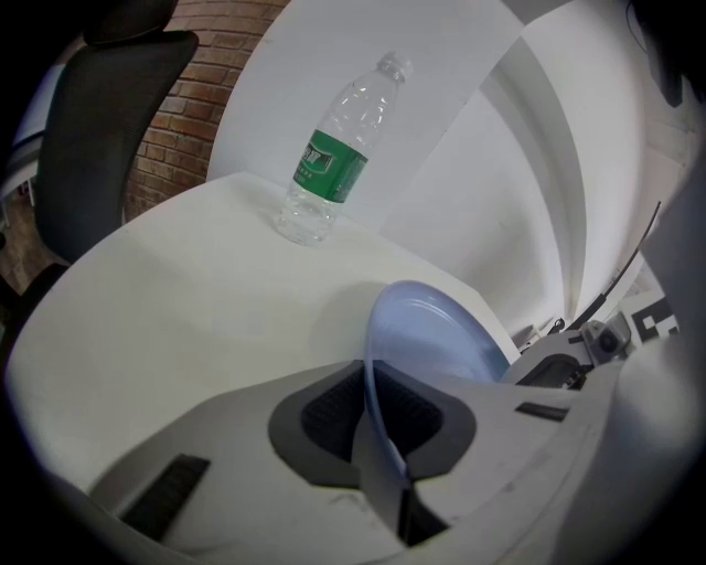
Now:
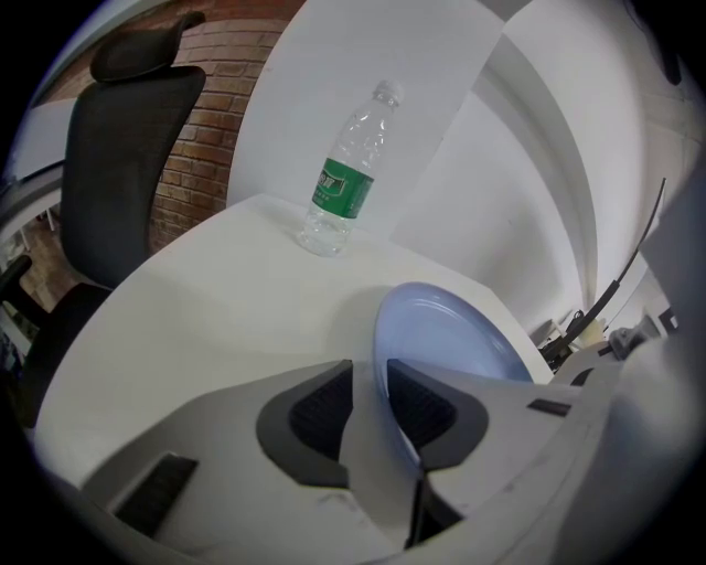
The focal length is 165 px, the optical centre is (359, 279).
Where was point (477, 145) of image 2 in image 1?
[477, 144]
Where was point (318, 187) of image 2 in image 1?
[301, 162]
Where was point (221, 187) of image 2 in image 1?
[204, 164]
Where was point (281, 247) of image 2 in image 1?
[255, 231]
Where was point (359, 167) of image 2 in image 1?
[351, 142]
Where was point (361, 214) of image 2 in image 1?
[349, 199]
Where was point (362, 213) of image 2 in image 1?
[350, 198]
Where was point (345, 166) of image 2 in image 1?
[336, 139]
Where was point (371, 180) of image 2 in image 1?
[364, 159]
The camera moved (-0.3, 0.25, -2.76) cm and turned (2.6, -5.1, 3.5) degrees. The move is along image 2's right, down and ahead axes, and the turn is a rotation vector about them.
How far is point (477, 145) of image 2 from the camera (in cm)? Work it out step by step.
Same point in image 1: (477, 144)
Lens distortion: too large to triangulate
Depth ≈ 40.1 cm
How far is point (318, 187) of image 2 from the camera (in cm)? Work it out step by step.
Same point in image 1: (301, 162)
Lens distortion: too large to triangulate
Depth ≈ 17.9 cm
